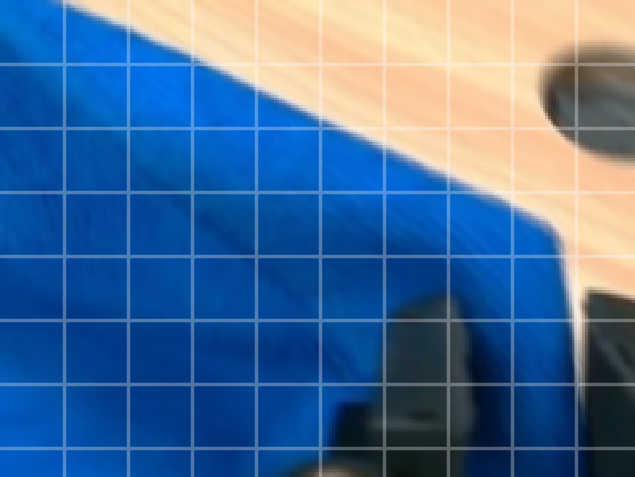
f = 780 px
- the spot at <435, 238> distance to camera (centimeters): 10
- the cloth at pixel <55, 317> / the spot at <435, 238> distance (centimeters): 12
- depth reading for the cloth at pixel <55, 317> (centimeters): 20
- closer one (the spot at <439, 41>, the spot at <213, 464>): spot at <213, 464>
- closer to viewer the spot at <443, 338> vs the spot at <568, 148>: spot at <443, 338>
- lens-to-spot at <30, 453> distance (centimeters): 18
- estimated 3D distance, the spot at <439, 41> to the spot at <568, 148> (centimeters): 6
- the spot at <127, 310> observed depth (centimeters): 18
